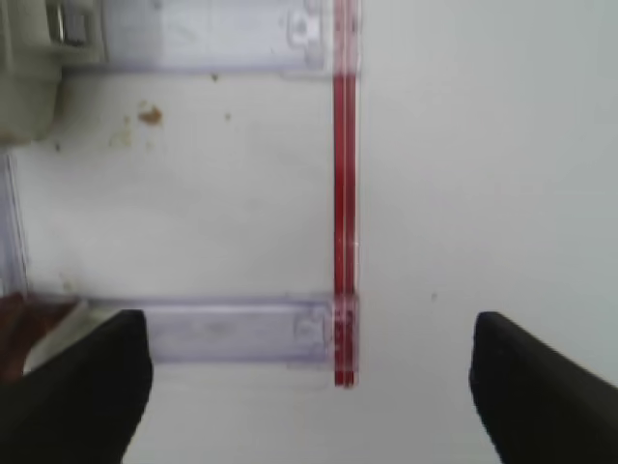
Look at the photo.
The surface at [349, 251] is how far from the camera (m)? Looks like 0.230 metres.
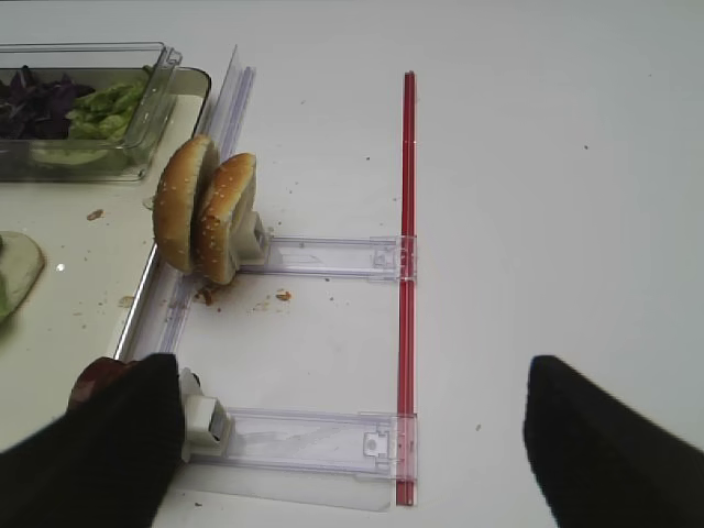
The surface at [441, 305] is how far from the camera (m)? Looks like 0.380 metres.
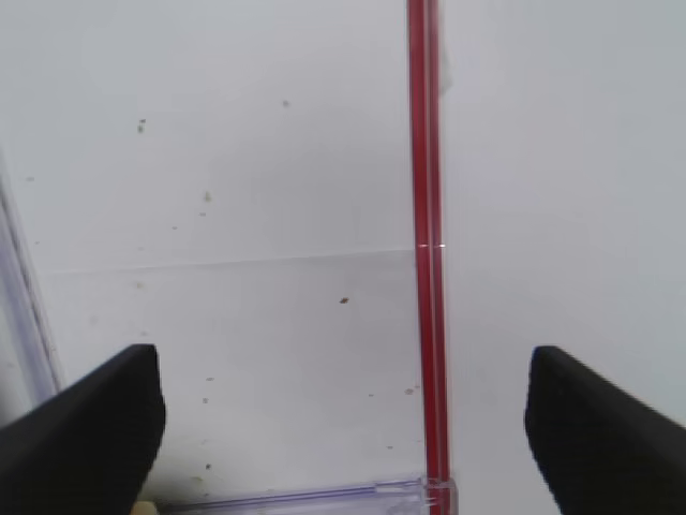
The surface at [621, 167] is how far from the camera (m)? Looks like 0.202 metres.
